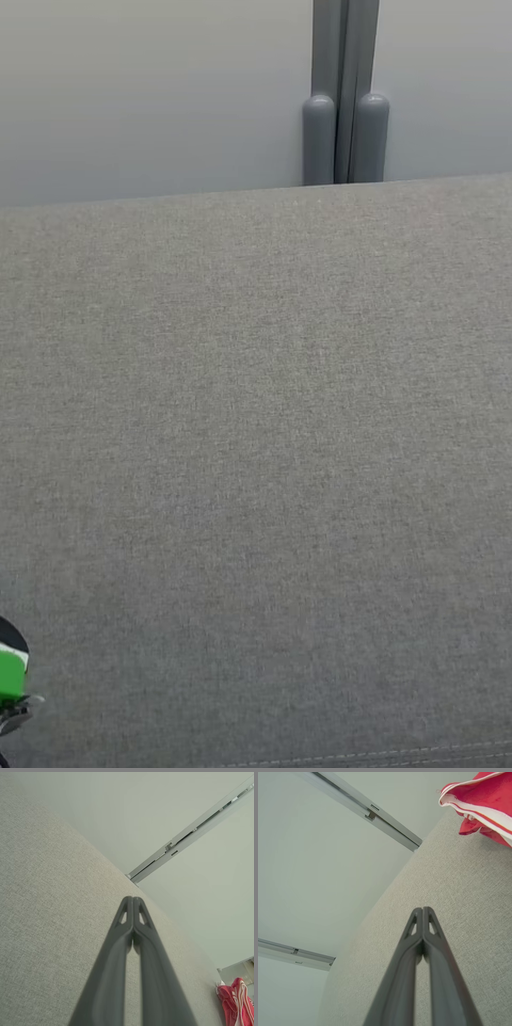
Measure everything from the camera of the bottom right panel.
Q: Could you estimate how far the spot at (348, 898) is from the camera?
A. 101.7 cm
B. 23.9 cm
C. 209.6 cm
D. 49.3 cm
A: A. 101.7 cm
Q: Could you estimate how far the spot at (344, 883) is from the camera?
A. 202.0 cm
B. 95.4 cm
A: B. 95.4 cm
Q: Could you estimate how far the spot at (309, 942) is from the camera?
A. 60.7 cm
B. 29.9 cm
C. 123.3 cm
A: C. 123.3 cm
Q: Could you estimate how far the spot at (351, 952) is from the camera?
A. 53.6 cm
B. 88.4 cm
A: A. 53.6 cm
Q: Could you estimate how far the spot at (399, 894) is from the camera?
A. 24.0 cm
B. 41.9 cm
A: B. 41.9 cm
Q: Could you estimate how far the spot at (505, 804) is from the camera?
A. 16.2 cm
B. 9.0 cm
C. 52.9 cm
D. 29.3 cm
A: A. 16.2 cm
